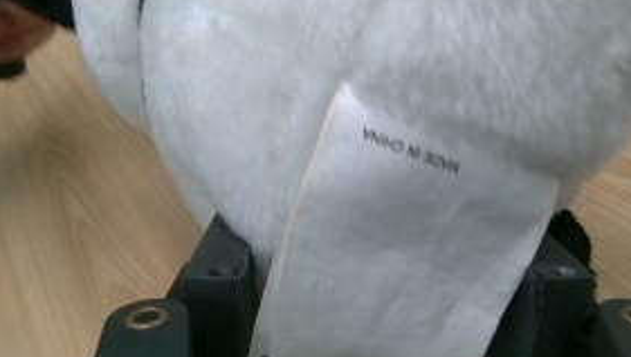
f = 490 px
**Question:** Would you say the white cloth label seen at (389, 315) sits under 10 centimetres away from the camera?
**Answer:** Yes

**Question:** Is the spot at (535, 126) in front of the spot at (598, 277), as seen from the camera?
**Answer:** Yes

**Question:** How far is the spot at (472, 126) from where the picture was taken? Measure in centimetres.
**Answer:** 6.4 centimetres

**Question:** Please report the distance between the lens and the spot at (21, 245). Measure in centimetres.
**Answer:** 30.3 centimetres

**Question:** Which lies at the greater depth: the spot at (481, 97) or the spot at (50, 225)?
**Answer:** The spot at (50, 225)

**Question:** Report the point-to-point distance between the white cloth label seen at (389, 315) and the spot at (21, 245). Measure in centimetres.
**Answer:** 30.1 centimetres

**Question:** How far is the spot at (288, 194) from where the picture was taken? Measure in centimetres.
**Answer:** 7.9 centimetres

**Question:** What's the length of the vector from the spot at (50, 225) to the spot at (288, 194)? Measure in centimetres.
**Answer:** 28.0 centimetres

